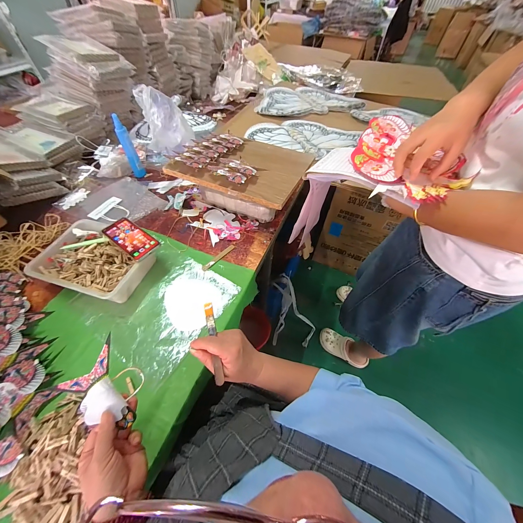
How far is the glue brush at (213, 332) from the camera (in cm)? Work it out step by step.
Edge pixels: (207, 303), (220, 386)
Physical size across the view ≈ 13.8 cm
Size in the image = √((220 - 207)² + (386 - 303)²) = 84 px
Focal length ≈ 220 px
Distance from the camera = focal length × physical size / size in the image = 220 × 13.8 / 84 = 36.1 cm
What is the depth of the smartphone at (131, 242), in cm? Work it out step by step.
Edge pixels: (112, 223), (150, 253)
Physical size across the view ≈ 12.6 cm
Size in the image = √((150 - 112)² + (253 - 223)²) = 48 px
Distance from the camera = focal length × physical size / size in the image = 220 × 12.6 / 48 = 57.8 cm
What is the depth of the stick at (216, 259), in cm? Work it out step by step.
Edge pixels: (202, 270), (234, 245)
Physical size across the view ≈ 11.7 cm
Size in the image = √((234 - 202)² + (270 - 245)²) = 41 px
Distance from the camera = focal length × physical size / size in the image = 220 × 11.7 / 41 = 62.8 cm
